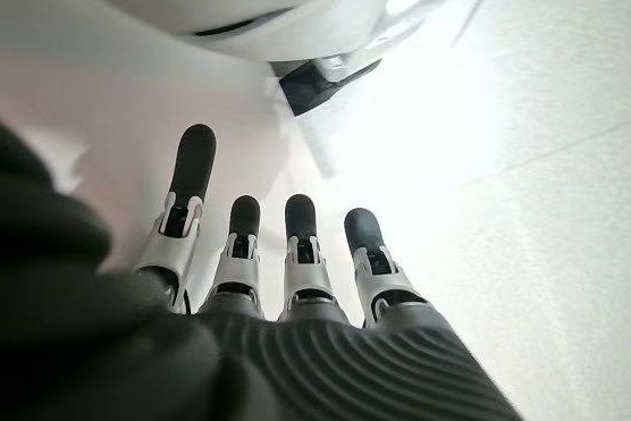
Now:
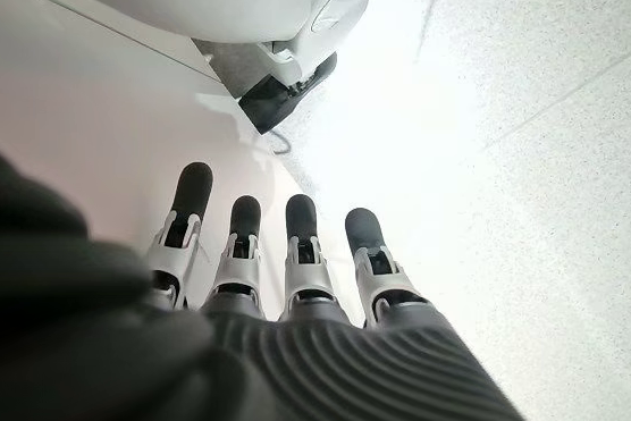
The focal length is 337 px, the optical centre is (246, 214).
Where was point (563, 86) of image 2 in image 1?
[597, 125]
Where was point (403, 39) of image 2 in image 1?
[453, 47]
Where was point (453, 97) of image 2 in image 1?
[488, 114]
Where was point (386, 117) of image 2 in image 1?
[418, 122]
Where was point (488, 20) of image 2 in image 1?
[541, 45]
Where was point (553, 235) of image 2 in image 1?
[549, 263]
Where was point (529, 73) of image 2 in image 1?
[568, 105]
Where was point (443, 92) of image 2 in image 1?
[479, 108]
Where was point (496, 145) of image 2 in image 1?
[518, 169]
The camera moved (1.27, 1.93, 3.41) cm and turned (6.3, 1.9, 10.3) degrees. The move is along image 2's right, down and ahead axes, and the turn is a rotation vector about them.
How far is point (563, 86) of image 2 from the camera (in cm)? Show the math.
Match in image 1: (597, 125)
Lens distortion: too large to triangulate
Estimated depth ≈ 44.8 cm
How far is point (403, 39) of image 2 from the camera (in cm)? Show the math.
Match in image 1: (453, 47)
Lens distortion: small
Corrected for the turn = (453, 47) rotated by (-6.3, -1.9, -10.3) degrees = (401, 63)
Shift in y = 63 - 39 = 24 px
Pixels from centre = 63 - 214 = -151 px
Depth = (focal length · move down - pixels from centre · move ahead) / shift = (337 · 1.93 - (-151) · 3.41) / 24 = (650.41 - (-514.91)) / 24 = 1165.32 / 24 = 48.6 cm
